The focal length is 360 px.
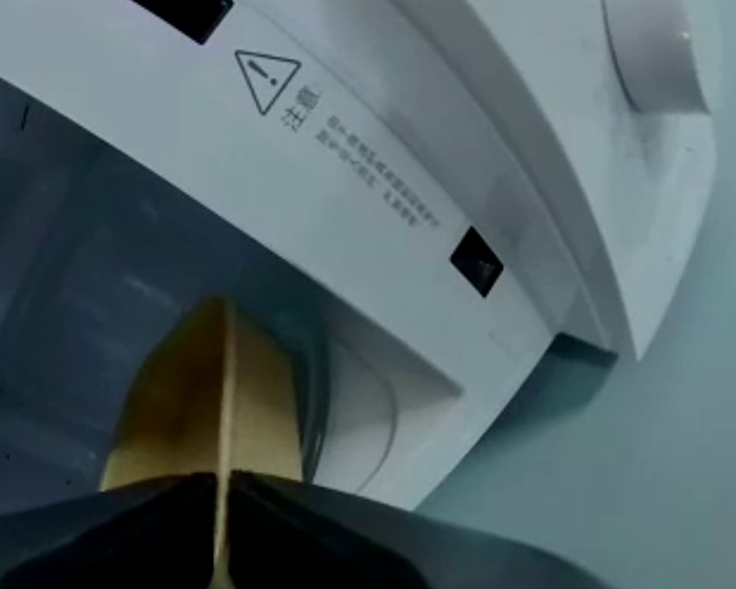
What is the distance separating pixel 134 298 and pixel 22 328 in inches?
4.61

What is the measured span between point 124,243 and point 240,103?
275 mm

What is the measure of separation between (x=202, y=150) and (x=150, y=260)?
0.890ft

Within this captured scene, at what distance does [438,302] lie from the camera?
0.110 metres

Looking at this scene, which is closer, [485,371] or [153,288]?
[485,371]

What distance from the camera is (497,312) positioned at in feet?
0.410

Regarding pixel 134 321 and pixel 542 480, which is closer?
pixel 542 480

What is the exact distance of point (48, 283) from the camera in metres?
0.234

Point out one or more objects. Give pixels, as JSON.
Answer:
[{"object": "yellow container", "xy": [202, 388]}]

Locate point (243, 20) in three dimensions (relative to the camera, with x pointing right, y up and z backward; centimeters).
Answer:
(-2.0, 5.5, -5.9)

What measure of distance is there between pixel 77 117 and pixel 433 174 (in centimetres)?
8.2

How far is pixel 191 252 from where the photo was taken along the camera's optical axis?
297 mm

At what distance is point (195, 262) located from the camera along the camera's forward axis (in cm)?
30.2

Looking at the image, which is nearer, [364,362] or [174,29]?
[174,29]

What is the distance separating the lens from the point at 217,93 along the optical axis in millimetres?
62

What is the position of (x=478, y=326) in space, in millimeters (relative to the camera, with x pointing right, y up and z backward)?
(36, -10, -122)

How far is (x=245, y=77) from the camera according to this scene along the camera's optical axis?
0.208 ft

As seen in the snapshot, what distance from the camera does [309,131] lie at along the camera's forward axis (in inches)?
2.92
